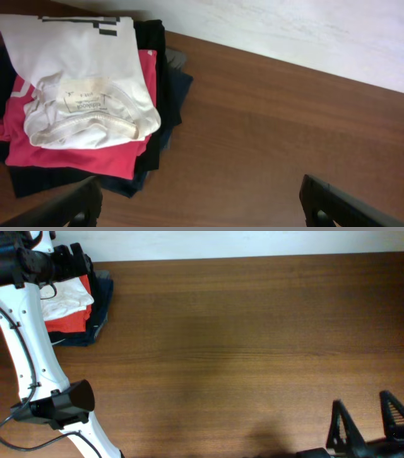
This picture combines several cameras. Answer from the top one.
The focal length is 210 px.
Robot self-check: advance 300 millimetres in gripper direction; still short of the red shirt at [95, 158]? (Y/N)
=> N.
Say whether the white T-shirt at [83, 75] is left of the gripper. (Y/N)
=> Y.
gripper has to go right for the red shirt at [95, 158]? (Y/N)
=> N.
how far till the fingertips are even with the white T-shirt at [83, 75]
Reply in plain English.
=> Moving straight along its axis, the tool tip reaches the level of the white T-shirt at [83, 75] after 225 millimetres.
